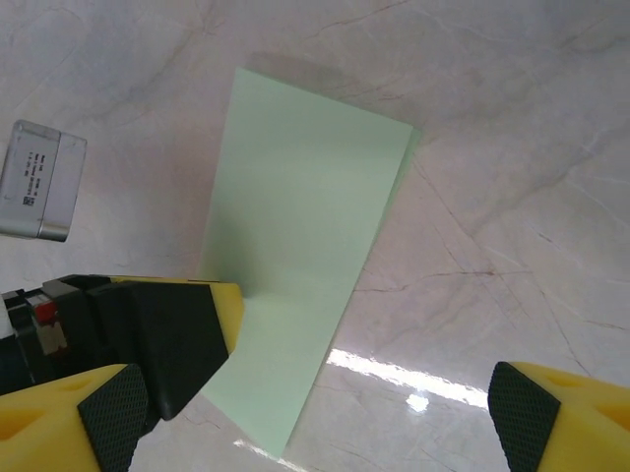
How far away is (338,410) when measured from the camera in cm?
19.8

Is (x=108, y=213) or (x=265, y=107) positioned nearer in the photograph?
(x=265, y=107)

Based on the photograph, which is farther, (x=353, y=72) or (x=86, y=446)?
(x=353, y=72)

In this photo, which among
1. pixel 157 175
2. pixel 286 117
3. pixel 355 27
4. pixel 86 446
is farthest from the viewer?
pixel 157 175

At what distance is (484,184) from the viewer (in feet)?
0.486

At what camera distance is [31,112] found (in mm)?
315

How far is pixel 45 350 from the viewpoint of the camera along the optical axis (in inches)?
5.03

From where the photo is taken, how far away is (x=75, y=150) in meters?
0.154

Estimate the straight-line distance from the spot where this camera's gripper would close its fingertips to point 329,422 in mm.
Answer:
126

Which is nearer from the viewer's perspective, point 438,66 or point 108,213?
point 438,66

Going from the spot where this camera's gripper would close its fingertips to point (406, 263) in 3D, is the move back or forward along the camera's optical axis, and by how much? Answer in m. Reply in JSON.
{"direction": "forward", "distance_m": 0.076}

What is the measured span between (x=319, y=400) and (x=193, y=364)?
0.073m

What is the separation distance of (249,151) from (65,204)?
89mm

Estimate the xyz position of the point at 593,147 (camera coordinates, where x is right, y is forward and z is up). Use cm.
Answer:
(9.6, 12.9, 3.0)

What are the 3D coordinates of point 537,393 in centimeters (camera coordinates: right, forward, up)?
(4.4, 7.4, -3.0)

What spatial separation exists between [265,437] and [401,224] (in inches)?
6.00

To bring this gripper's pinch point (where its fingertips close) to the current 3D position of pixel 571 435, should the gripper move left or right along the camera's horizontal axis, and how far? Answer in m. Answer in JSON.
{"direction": "right", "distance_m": 0.043}

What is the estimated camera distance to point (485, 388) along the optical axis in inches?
6.24

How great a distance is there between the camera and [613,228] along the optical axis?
130mm

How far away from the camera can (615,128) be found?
0.126m

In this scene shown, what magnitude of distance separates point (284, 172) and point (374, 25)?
0.077 m

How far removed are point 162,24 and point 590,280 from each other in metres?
0.249

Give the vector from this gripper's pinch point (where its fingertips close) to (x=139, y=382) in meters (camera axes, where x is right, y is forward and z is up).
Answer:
(-0.042, -0.002, 0.001)

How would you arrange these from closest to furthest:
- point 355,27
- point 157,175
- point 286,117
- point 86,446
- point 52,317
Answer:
point 86,446 → point 52,317 → point 355,27 → point 286,117 → point 157,175

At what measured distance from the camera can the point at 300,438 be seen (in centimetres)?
21.4

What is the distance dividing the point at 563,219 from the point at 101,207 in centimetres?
28.3

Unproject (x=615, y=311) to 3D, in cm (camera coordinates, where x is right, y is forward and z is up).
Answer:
(10.6, 13.2, -2.6)
